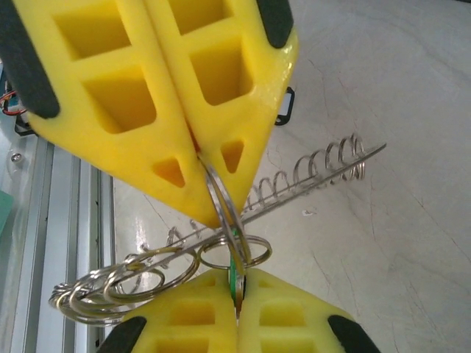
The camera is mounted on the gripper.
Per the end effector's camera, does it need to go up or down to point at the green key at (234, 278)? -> Up
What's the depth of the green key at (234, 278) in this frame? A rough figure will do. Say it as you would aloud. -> Eight centimetres
